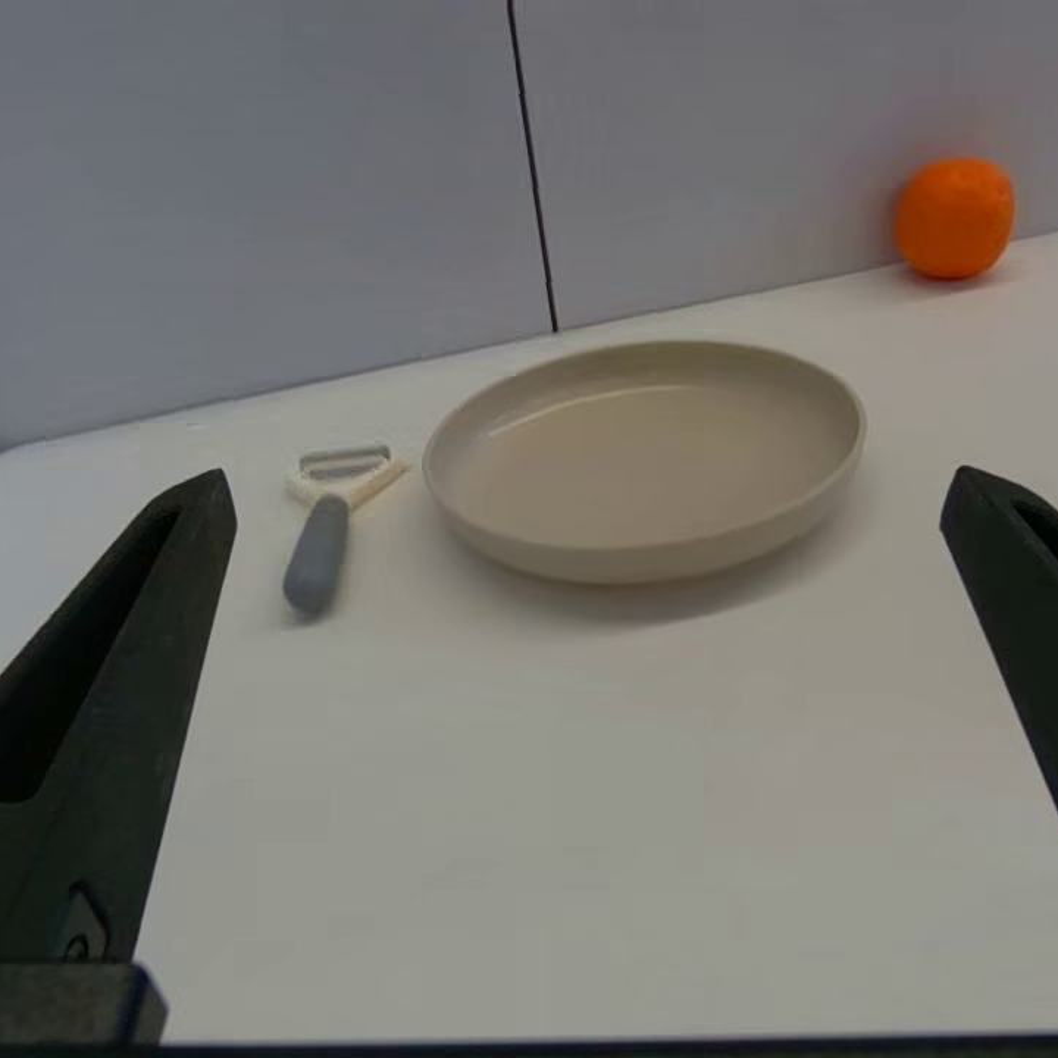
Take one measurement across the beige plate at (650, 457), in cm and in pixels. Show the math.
Actual size ≈ 20.5 cm
Edges: (429, 487), (863, 437)
Size in the image = √((863 - 429)² + (487 - 437)²) = 437 px
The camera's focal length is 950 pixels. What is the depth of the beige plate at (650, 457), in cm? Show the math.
Depth = focal length × actual size / size in the image = 950 × 20.5 / 437 = 44.6 cm
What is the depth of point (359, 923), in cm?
28.9
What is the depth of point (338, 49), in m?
0.552
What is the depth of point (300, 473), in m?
0.528
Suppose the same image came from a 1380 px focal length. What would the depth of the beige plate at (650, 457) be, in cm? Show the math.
Depth = focal length × actual size / size in the image = 1380 × 20.5 / 437 = 64.7 cm
